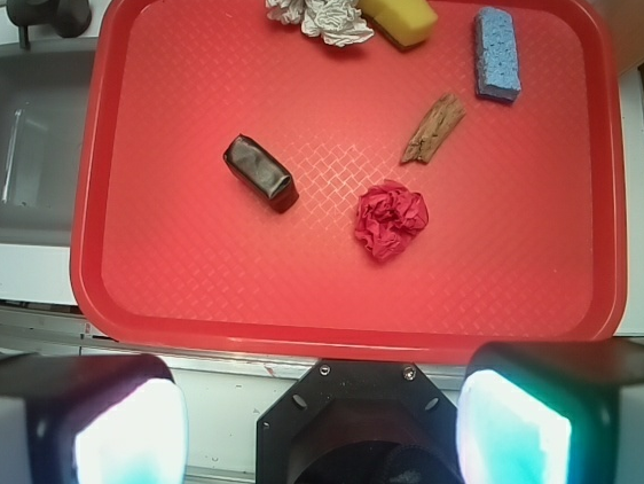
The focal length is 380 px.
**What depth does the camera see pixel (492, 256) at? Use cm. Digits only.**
28.7

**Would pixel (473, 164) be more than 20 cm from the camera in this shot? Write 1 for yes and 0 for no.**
1

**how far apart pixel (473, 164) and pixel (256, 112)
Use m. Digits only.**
0.175

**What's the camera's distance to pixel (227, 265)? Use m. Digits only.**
0.286

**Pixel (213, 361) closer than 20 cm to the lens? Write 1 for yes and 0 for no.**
0

